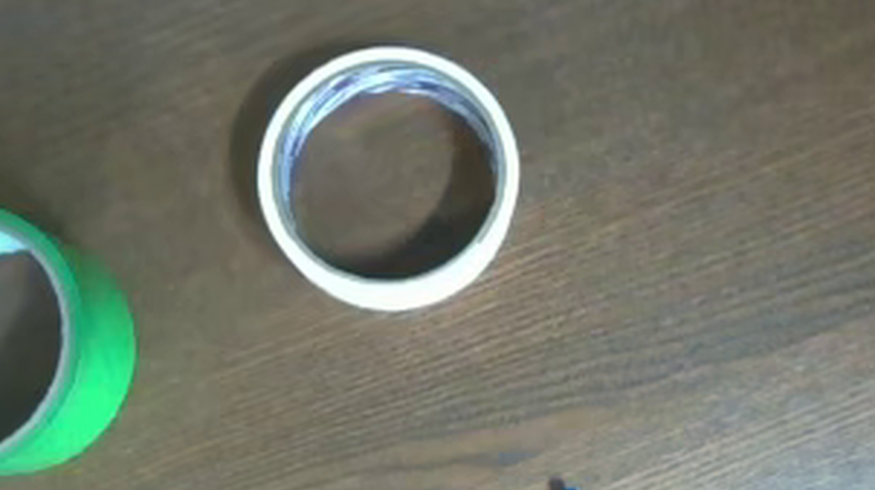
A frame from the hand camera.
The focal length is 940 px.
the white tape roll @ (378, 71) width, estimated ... 9 centimeters
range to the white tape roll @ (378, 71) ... 34 centimeters
